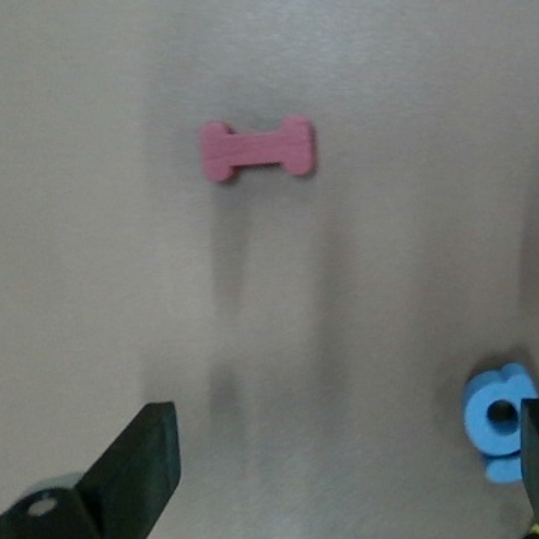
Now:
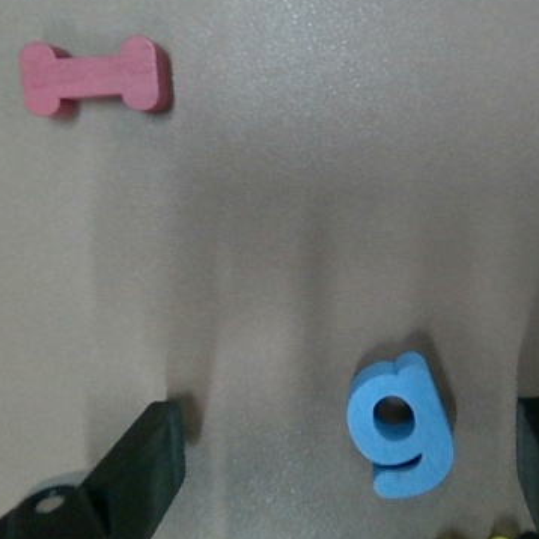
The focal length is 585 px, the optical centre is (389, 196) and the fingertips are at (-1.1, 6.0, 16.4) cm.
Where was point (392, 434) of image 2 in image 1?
[501, 430]
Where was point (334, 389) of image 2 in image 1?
[451, 394]
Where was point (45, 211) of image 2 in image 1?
[215, 255]
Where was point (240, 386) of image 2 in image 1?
[373, 394]
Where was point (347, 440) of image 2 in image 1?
[463, 436]
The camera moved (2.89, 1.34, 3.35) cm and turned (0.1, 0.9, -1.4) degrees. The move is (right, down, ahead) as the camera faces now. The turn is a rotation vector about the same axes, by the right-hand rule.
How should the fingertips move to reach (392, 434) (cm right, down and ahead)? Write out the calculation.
Same point in image 1: (501, 430)
Lens distortion: small
Corrected for the turn = (501, 430) rotated by (-0.1, -0.9, 1.4) degrees = (486, 433)
Shift in x = 486 - 392 = 94 px
Pixels from centre = 486 - 389 = 97 px
Depth = (focal length * move right - pixels from centre * move ahead) / shift = (585 * 2.89 - 97 * 3.35) / 94 = (1690.65 - 324.95) / 94 = 1365.7 / 94 = 14.5 cm
Right of the camera = (x - centre x) * depth / focal length = (392 - 389) * 14.5 / 585 = 0.1 cm
Down from the camera = (y - centre y) * depth / focal length = (434 - 196) * 14.5 / 585 = 5.9 cm
Offset = (right, down, depth) - fingertips = (0.1, 5.9, 14.5) - (-1.1, 6.0, 16.4) = (1.2, -0.1, -1.9) cm
Between the fingers? yes
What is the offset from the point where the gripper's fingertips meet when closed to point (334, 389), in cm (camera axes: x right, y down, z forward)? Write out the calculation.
Same point in image 1: (451, 394)
Lens distortion: small
Corrected for the turn = (451, 394) rotated by (-0.1, -0.9, 1.4) degrees = (437, 396)
Shift in x = 437 - 334 = 103 px
Pixels from centre = 437 - 389 = 48 px
Depth = (focal length * move right - pixels from centre * move ahead) / shift = (585 * 2.89 - 48 * 3.35) / 103 = (1690.65 - 160.8) / 103 = 1529.85 / 103 = 14.9 cm
Right of the camera = (x - centre x) * depth / focal length = (334 - 389) * 14.9 / 585 = -1.4 cm
Down from the camera = (y - centre y) * depth / focal length = (389 - 196) * 14.9 / 585 = 4.9 cm
Offset = (right, down, depth) - fingertips = (-1.4, 4.9, 14.9) - (-1.1, 6.0, 16.4) = (-0.3, -1.1, -1.5) cm
Between the fingers? maybe
